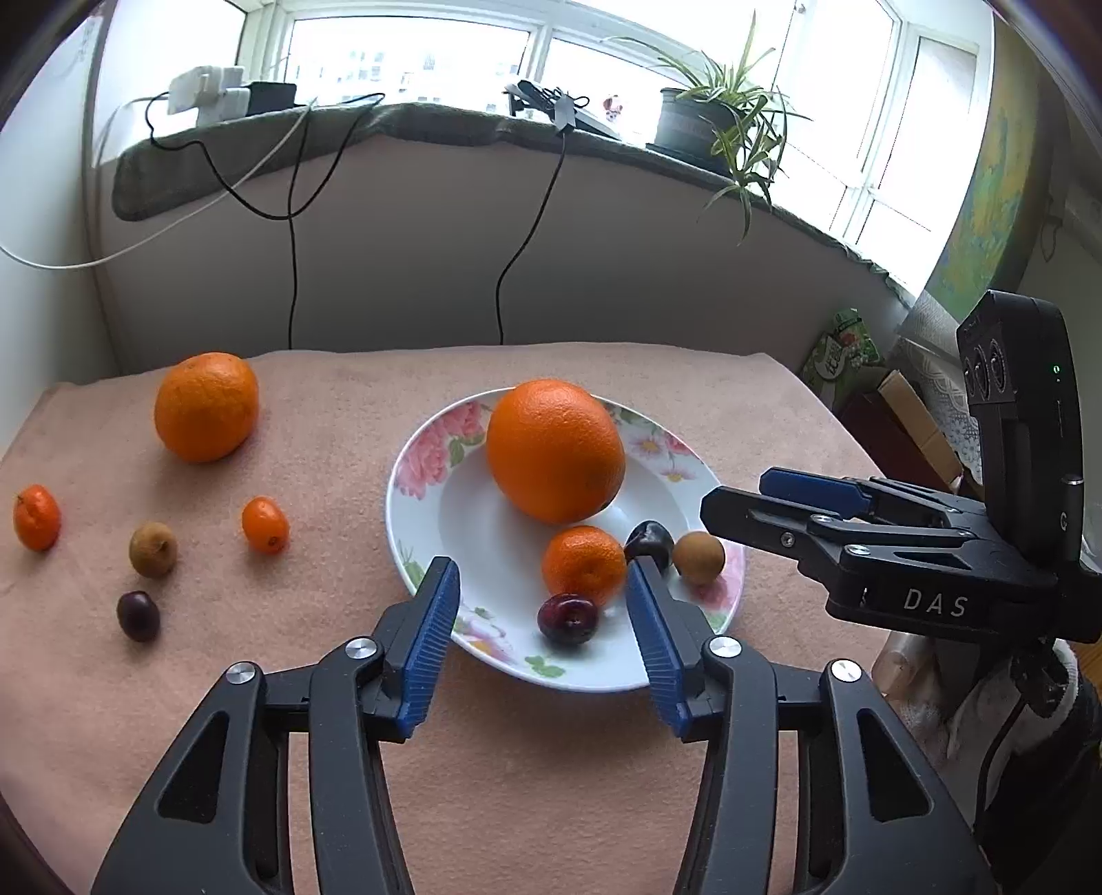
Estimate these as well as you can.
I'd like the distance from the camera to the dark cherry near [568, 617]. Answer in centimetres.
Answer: About 15.4 centimetres.
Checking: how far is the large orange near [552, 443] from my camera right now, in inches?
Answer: About 7.2 inches.
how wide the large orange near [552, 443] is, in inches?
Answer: About 2.4 inches.
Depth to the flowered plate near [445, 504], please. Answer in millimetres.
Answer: About 200 millimetres.
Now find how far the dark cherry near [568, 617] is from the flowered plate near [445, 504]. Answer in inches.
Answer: About 3.2 inches.
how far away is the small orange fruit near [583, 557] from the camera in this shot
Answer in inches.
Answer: About 6.7 inches.
